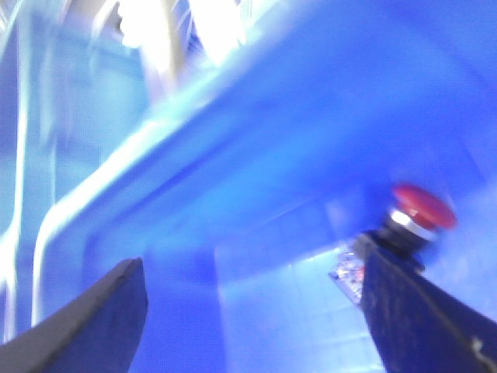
Along the tool axis, the red-capped button sits beyond the tool tip by 10.1 cm.
The off-center distance of the red-capped button from the gripper centerline is 10.1 cm right.
